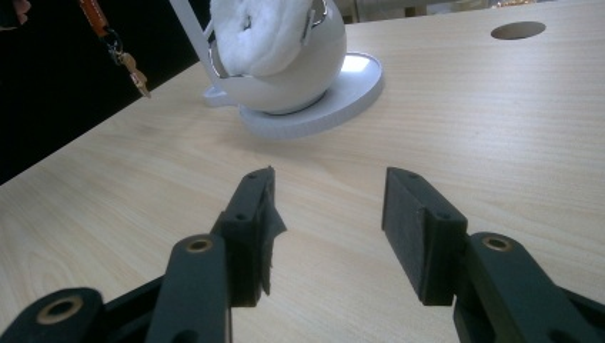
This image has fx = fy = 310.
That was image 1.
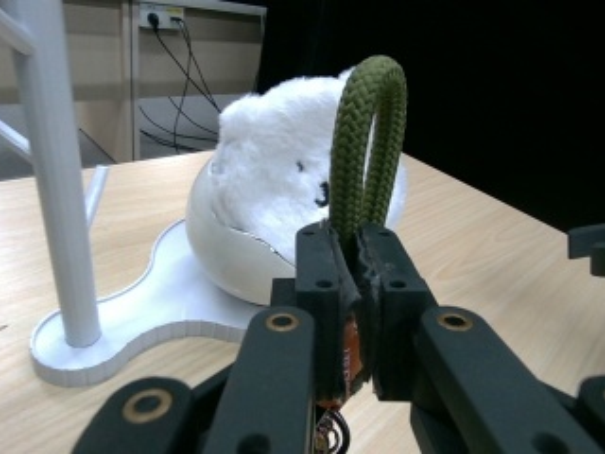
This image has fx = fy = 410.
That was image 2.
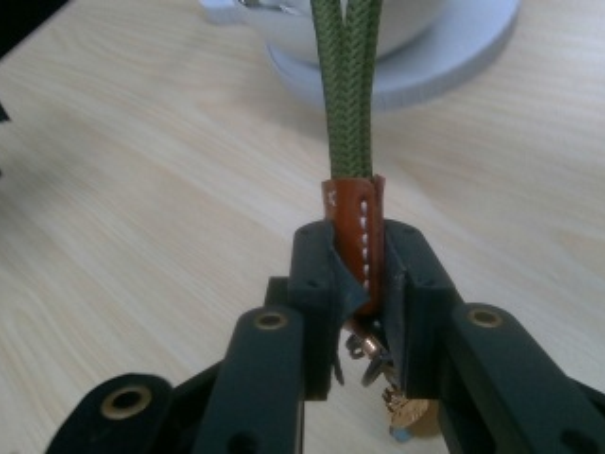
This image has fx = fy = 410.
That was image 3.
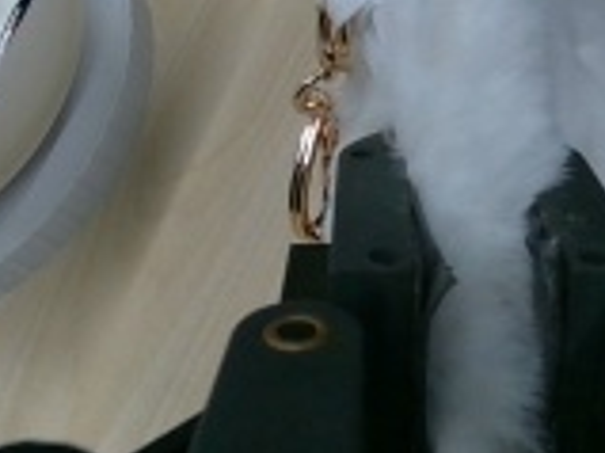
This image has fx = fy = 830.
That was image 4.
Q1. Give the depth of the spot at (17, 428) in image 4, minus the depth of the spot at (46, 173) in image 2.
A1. 6.0 centimetres

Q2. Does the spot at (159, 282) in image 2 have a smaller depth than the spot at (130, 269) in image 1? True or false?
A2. False

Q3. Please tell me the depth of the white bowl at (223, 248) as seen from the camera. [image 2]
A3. Around 26.4 centimetres

